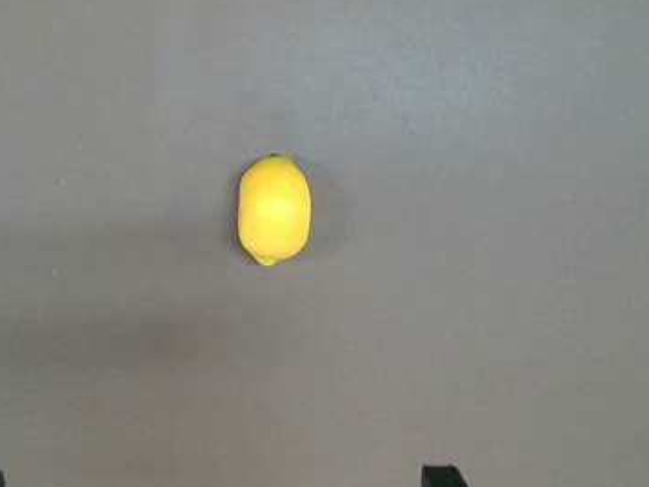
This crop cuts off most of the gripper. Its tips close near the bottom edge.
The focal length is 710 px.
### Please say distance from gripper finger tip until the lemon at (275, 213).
40 centimeters.

